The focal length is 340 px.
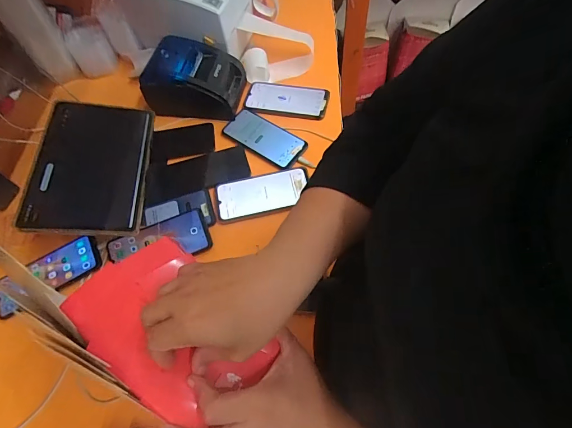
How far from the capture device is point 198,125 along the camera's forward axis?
68.7 cm

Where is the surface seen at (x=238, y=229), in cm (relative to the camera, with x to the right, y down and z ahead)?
(-8.1, 2.7, 57.4)

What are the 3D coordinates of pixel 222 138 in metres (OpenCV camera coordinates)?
(-0.125, -0.149, 0.669)

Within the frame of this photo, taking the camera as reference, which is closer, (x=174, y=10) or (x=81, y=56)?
(x=174, y=10)

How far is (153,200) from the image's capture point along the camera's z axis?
2.086ft

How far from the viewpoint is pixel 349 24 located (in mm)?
1234

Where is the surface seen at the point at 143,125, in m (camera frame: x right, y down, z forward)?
(-0.249, -0.154, 0.594)

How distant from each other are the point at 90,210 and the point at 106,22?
0.454m

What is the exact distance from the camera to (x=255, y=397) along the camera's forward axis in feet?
0.928

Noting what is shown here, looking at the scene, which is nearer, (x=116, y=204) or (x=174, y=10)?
(x=116, y=204)

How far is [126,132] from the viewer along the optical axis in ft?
1.900

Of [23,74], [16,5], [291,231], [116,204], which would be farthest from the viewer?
[23,74]

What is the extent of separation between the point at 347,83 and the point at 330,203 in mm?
1293

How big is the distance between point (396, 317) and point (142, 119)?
1.714 feet

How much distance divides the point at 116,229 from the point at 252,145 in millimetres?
281

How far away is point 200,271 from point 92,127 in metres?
0.433

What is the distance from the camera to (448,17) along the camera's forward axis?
129.8 centimetres

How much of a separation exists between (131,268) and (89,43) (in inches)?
26.16

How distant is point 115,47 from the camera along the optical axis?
2.506 ft

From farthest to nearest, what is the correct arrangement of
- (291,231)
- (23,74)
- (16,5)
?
1. (23,74)
2. (16,5)
3. (291,231)

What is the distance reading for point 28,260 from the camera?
58.0 centimetres

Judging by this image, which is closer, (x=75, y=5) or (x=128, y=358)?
(x=128, y=358)

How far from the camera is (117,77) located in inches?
30.13
